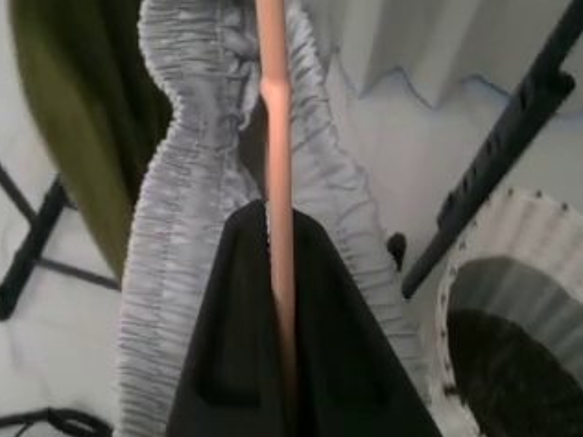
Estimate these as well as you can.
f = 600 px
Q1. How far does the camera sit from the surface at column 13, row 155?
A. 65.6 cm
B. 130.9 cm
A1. B

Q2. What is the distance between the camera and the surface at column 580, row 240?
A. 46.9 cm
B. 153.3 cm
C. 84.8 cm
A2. C

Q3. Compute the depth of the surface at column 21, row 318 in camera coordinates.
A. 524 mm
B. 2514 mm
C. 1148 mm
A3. C

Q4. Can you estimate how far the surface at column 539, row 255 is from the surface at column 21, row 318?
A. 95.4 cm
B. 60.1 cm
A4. A

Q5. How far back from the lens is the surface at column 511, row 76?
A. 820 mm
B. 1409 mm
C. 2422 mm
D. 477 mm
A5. B

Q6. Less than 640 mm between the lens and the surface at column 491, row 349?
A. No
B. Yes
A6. A

